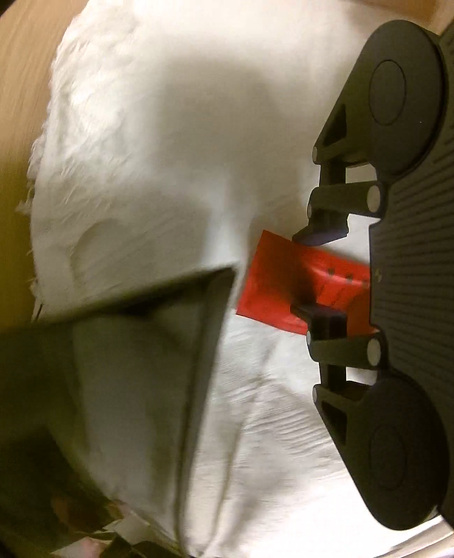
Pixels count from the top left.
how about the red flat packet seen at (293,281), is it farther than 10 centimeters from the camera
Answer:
yes
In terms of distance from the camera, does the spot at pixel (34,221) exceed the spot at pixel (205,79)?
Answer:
no
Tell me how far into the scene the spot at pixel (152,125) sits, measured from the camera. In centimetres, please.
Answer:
13.0 centimeters
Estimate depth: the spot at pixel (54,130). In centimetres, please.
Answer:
9.8 centimeters
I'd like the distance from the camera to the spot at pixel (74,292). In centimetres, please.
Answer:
12.7 centimeters
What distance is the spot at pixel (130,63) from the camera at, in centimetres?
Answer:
10.8 centimeters
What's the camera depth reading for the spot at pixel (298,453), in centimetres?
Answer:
16.9 centimeters
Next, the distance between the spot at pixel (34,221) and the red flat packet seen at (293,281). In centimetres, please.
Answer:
14.5 centimeters
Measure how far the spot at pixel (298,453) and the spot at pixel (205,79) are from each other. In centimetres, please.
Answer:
27.7 centimeters
